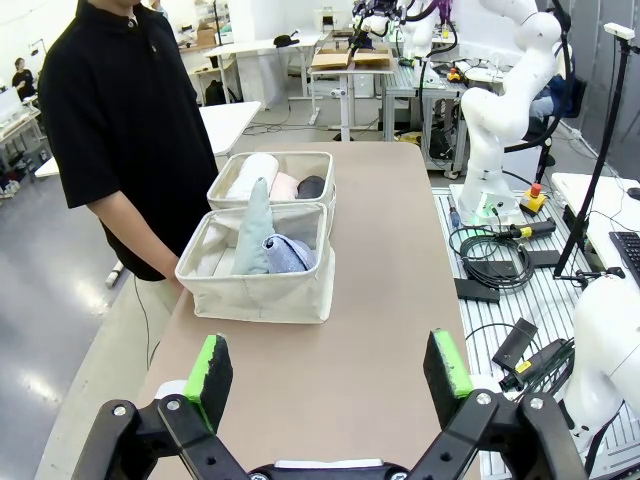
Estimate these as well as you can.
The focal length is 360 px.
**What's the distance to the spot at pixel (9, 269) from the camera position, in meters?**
2.260

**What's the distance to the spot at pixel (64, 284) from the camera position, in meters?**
2.098

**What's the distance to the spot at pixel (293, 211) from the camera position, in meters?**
0.771

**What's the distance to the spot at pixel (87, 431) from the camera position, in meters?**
1.307

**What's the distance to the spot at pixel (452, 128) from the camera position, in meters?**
2.686

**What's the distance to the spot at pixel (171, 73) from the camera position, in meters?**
0.706

